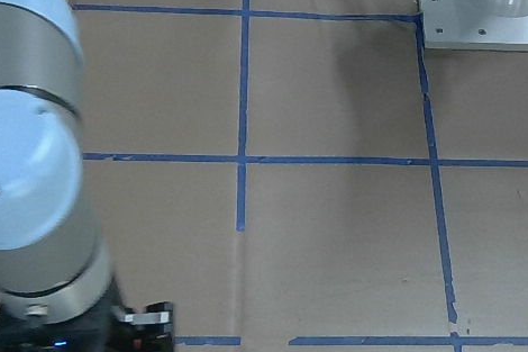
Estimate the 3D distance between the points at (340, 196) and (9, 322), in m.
0.50
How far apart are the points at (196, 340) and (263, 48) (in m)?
0.42
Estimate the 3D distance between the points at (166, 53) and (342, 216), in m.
0.33
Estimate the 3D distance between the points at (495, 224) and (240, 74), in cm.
38.2
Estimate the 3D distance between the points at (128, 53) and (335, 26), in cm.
28.5
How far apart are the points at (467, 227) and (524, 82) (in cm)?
24.3
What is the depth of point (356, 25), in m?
1.09
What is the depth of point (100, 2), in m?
1.09
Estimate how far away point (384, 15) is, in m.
1.10
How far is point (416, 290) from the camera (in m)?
0.90
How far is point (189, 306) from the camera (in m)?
0.87
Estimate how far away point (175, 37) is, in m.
1.06
